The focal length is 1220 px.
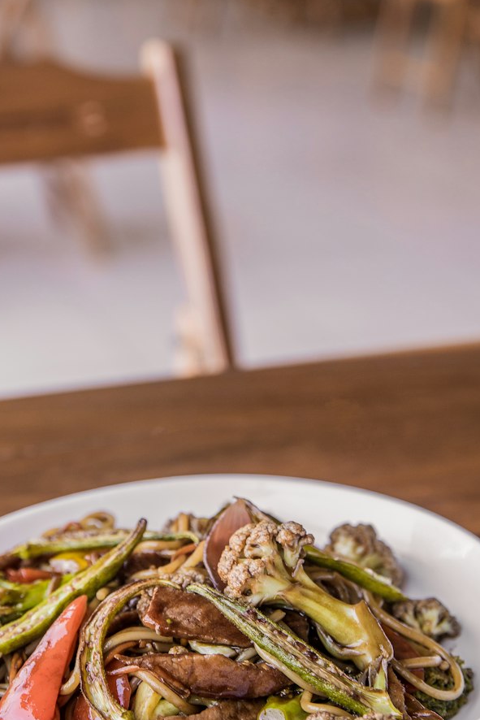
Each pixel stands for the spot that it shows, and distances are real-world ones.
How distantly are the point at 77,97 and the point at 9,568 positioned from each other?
65 cm

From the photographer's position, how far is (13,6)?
9.69 feet

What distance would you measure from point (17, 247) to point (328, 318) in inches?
35.5

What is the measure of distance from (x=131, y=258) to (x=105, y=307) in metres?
0.35

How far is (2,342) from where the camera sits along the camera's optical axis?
2.49 m

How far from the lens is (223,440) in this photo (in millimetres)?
760

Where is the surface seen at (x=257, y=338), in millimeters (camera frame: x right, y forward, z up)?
(35, 2525, 45)

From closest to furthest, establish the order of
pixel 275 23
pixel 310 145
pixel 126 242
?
pixel 126 242
pixel 310 145
pixel 275 23

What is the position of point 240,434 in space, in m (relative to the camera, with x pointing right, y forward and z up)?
(0.00, 0.77, -0.05)

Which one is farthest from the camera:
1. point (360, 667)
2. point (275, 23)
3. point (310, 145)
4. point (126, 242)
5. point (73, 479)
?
point (275, 23)

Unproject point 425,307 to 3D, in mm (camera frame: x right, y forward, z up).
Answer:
(404, 2680, 115)

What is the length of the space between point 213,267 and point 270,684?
656 millimetres

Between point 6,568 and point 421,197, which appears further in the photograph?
point 421,197

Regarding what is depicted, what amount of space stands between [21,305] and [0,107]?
64.1 inches

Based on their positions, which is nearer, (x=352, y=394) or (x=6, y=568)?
(x=6, y=568)

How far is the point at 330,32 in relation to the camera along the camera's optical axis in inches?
237

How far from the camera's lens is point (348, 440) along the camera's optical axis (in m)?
0.76

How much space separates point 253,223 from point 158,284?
529mm

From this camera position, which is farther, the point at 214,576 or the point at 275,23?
the point at 275,23

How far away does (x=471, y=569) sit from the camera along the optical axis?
572 millimetres

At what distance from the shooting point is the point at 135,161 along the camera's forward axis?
3.81m

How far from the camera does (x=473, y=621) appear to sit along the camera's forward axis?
1.79 ft

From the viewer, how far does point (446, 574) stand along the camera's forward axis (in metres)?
0.58
